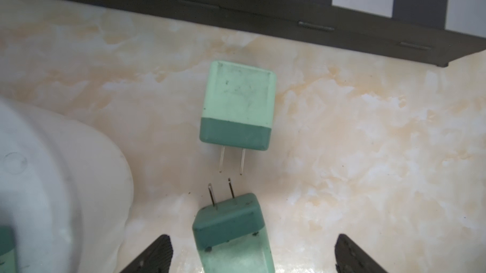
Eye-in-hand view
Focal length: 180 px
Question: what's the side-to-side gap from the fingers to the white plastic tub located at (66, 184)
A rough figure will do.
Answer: 6cm to the left.

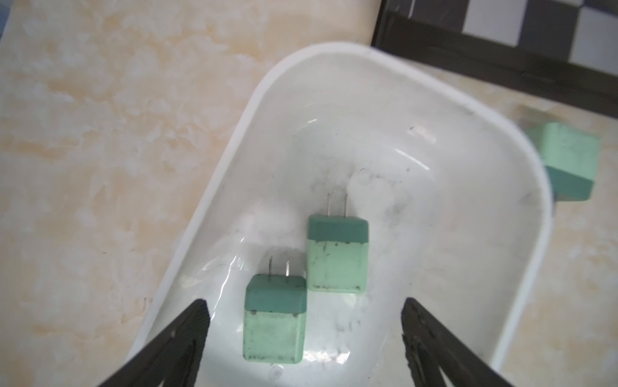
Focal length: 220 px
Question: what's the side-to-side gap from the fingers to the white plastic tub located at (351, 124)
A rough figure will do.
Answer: 3cm to the right.

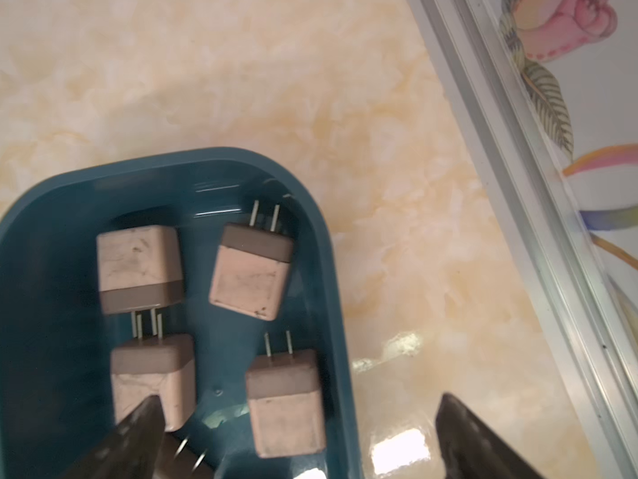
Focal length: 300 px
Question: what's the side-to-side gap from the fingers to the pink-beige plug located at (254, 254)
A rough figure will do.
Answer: 3cm to the left.

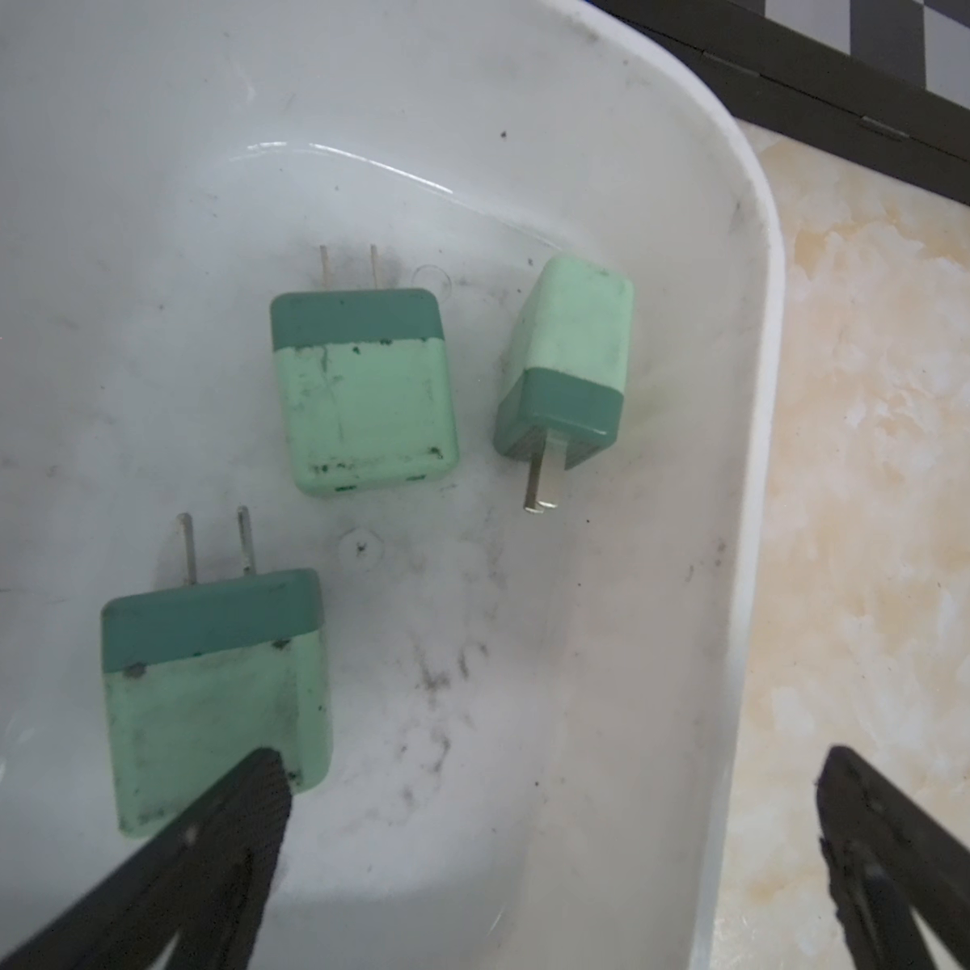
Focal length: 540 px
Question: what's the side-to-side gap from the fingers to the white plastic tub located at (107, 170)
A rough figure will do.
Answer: 10cm to the left.

